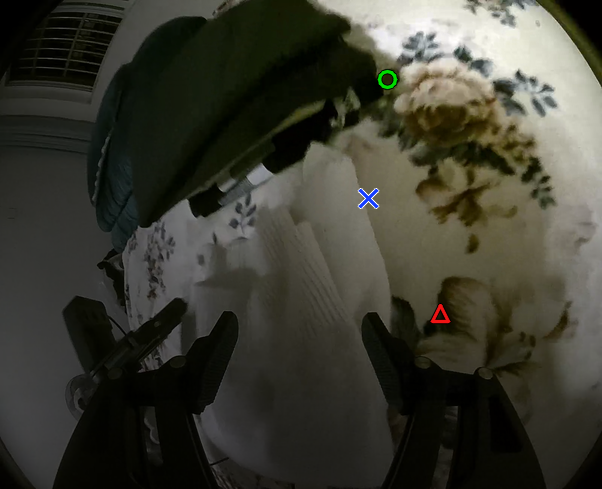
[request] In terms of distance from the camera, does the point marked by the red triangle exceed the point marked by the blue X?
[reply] No.
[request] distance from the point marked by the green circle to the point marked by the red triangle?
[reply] About 25 cm.
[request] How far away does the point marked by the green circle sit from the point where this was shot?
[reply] About 19 cm.
